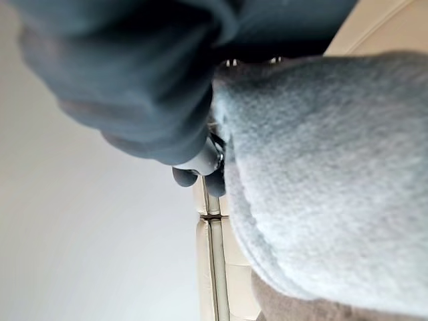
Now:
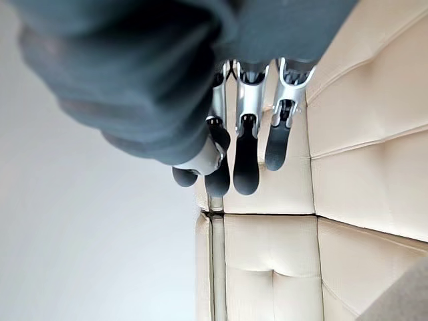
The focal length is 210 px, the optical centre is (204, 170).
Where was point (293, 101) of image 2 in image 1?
moved
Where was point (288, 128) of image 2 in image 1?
moved
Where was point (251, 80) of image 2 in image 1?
moved
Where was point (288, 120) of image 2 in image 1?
moved
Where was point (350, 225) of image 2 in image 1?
hidden
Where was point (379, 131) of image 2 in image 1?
hidden
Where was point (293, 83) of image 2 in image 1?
moved
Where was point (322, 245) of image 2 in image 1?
hidden
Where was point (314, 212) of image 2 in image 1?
hidden
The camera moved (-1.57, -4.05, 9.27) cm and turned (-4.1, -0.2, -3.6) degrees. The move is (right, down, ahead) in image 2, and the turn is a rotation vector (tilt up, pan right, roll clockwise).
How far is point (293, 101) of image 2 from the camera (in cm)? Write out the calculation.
In image 1: it moved, so can't triangulate
Depth ≈ 12.6 cm
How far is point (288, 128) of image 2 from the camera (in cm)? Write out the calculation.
In image 1: it moved, so can't triangulate
Depth ≈ 14.0 cm
